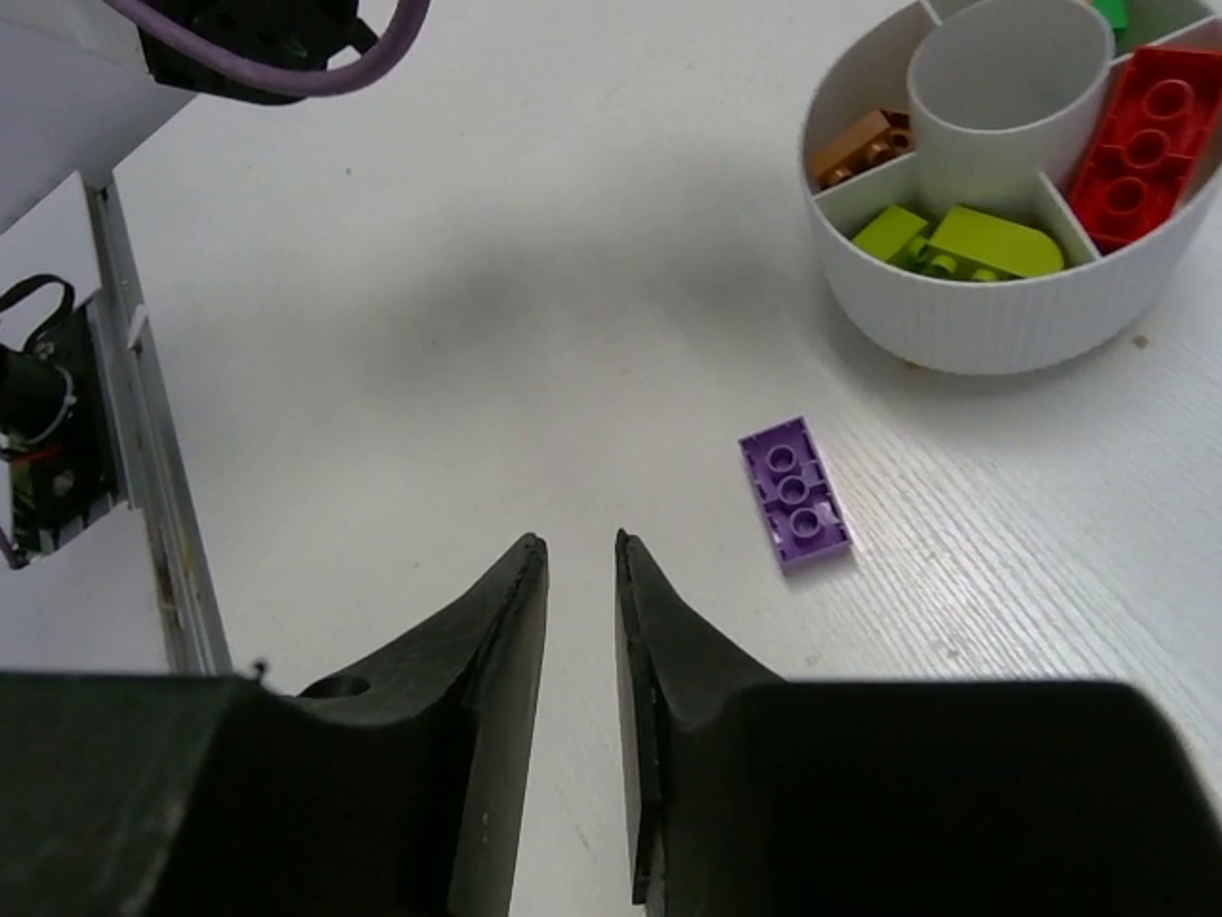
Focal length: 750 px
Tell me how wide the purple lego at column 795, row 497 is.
Approximately 3.1 cm
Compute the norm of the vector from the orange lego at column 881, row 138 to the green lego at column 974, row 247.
Approximately 7.0 cm
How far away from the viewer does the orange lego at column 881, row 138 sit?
Approximately 31.0 cm
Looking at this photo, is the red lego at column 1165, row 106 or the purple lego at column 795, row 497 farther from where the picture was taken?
The purple lego
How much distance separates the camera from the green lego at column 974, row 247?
Approximately 27.4 cm
